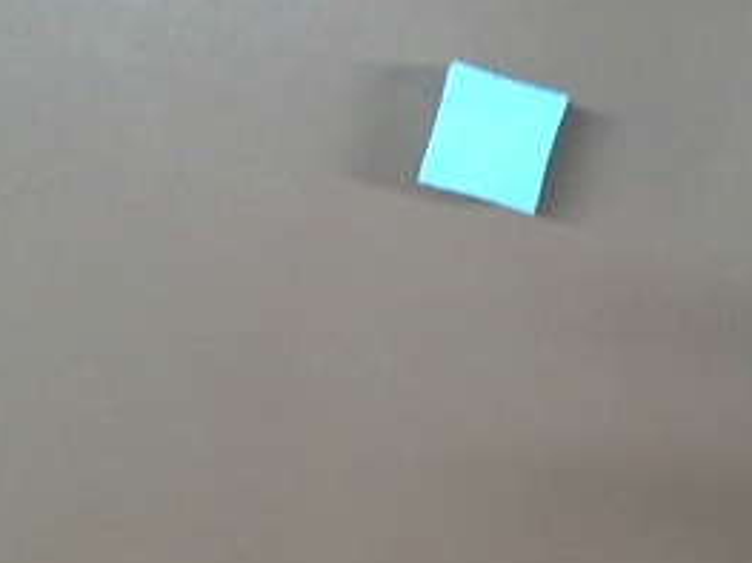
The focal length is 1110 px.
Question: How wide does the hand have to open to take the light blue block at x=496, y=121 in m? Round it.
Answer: Approx. 0.06 meters

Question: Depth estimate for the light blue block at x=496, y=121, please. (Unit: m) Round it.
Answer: Approx. 0.53 meters

